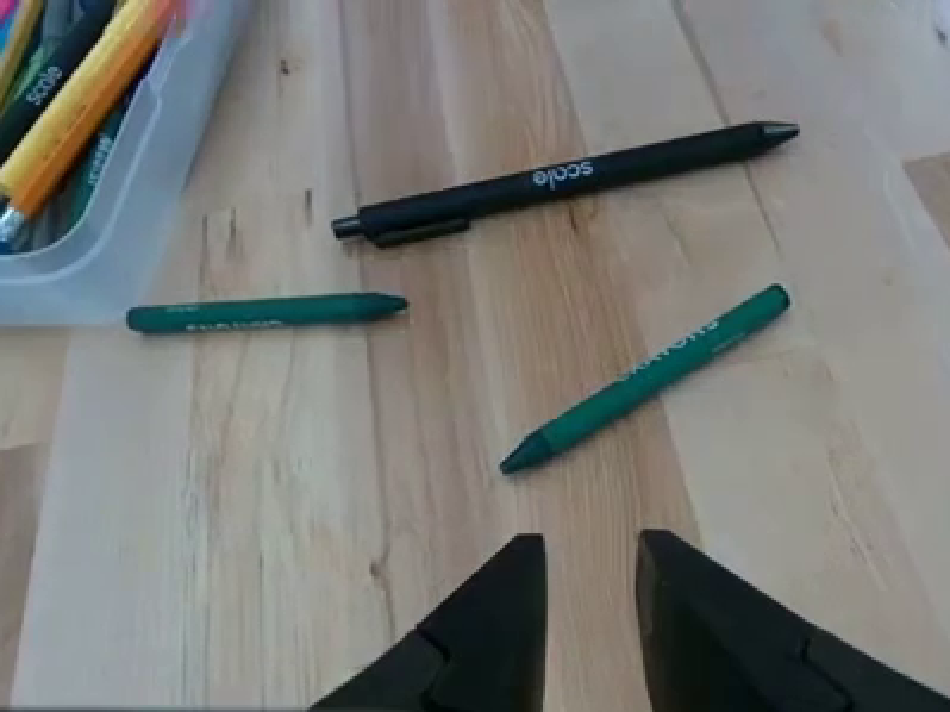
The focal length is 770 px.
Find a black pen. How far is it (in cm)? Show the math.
Location: (565, 182)
Edge pixels: (335, 235), (796, 135)
Size in pixels = √((796 − 335)² + (235 − 135)²) = 472 px
Physical size ≈ 14.5 cm
Depth = focal length × physical size / size in pixels = 770 × 14.5 / 472 = 23.7 cm
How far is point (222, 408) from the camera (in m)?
0.221
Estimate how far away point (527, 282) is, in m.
0.227
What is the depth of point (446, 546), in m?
0.191
